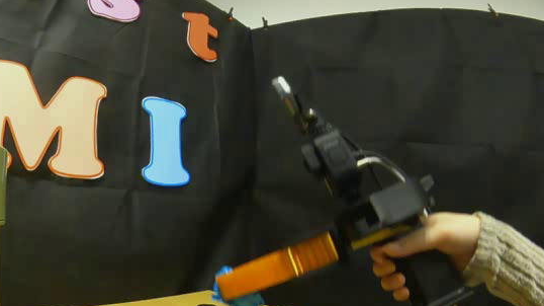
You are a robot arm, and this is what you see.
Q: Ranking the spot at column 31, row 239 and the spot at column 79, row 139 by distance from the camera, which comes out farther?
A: The spot at column 79, row 139.
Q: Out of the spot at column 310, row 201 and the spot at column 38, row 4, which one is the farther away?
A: The spot at column 310, row 201.
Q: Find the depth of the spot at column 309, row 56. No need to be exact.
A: 51 inches.
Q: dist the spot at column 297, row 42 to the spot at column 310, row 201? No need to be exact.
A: 30 inches.
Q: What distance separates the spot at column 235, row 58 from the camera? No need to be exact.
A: 52 inches.
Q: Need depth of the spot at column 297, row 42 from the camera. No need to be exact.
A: 53 inches.
